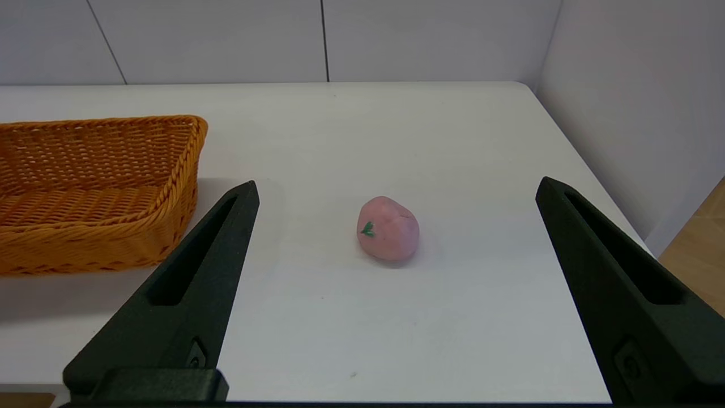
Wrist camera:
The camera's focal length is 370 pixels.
Please work out how wide the peach at pixel (388, 228) is.
[A] 6 cm
[B] 9 cm
Answer: [A]
Which has more distance from the camera: the table at pixel (396, 328) or the basket at pixel (97, 193)?
[A] the basket
[B] the table
Answer: [A]
